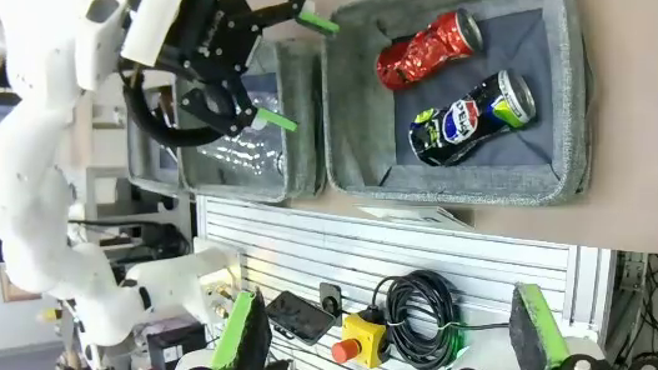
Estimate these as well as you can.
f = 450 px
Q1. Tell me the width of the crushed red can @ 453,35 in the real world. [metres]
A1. Maybe 0.045 m.

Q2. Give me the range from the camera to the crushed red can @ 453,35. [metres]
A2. It's 0.442 m away.

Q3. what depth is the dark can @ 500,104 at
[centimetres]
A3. The dark can @ 500,104 sits about 41.9 cm away.

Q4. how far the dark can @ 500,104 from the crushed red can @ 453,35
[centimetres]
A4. Approximately 8.7 cm.

